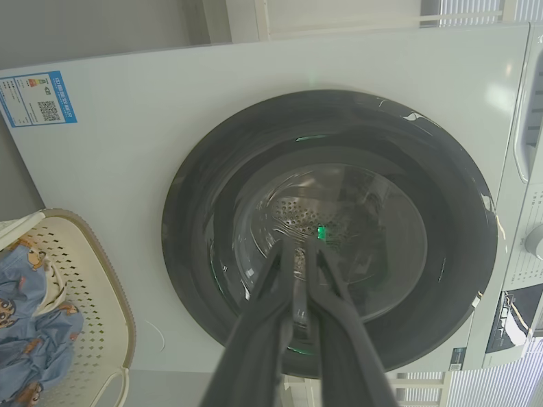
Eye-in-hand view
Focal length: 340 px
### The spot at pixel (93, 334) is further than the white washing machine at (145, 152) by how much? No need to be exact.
8 centimetres

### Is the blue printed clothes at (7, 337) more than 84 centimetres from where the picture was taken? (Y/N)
N

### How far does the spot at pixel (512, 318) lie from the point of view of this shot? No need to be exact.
54 centimetres

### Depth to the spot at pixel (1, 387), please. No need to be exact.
42 centimetres

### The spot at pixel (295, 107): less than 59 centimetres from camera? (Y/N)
Y

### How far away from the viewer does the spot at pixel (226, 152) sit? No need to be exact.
45 centimetres

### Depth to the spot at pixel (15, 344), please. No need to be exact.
45 centimetres

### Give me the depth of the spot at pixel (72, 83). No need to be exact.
47 centimetres

